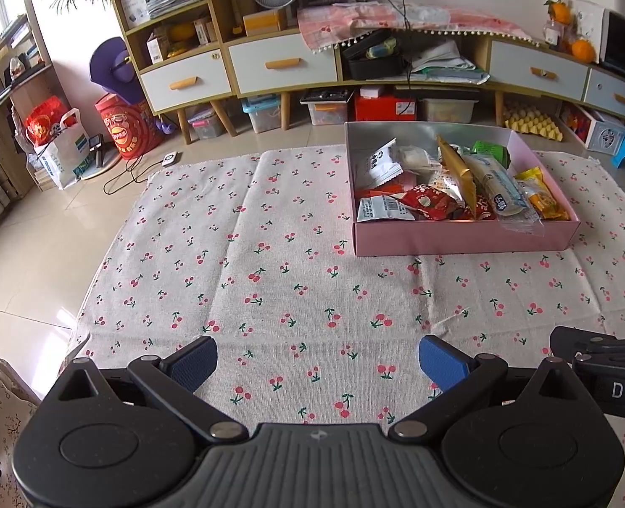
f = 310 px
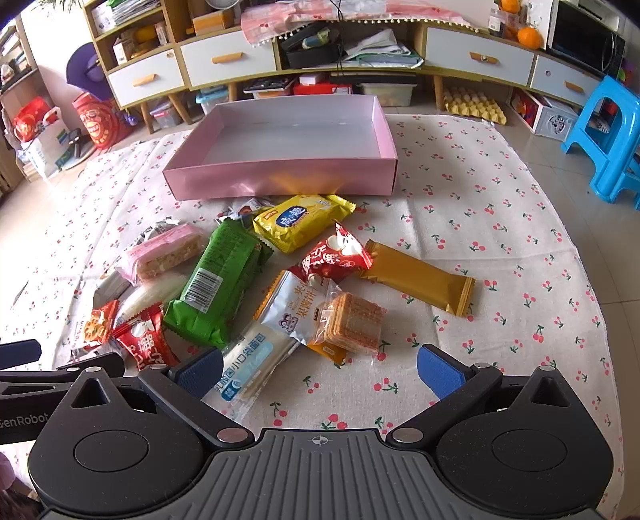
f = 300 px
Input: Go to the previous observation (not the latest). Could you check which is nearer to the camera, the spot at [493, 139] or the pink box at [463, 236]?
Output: The pink box at [463, 236]
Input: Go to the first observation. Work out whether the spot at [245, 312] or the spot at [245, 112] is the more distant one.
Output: The spot at [245, 112]
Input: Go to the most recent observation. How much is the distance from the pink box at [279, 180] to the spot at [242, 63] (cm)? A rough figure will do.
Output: ~94 centimeters
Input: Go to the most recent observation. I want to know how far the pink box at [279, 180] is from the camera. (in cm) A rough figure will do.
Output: ~29 centimeters
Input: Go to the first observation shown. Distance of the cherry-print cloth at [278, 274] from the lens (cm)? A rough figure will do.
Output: ~30 centimeters
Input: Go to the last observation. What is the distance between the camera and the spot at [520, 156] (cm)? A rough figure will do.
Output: ~87 centimeters
